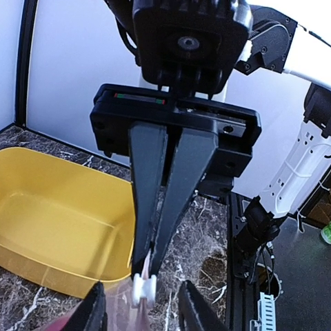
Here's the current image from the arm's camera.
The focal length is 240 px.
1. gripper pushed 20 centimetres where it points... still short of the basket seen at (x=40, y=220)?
yes
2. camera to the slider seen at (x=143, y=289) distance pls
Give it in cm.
The camera sees the slider seen at (x=143, y=289) at a depth of 9.7 centimetres.
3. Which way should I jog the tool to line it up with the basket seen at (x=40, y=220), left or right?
For alignment with the basket seen at (x=40, y=220), the direction of travel is left.
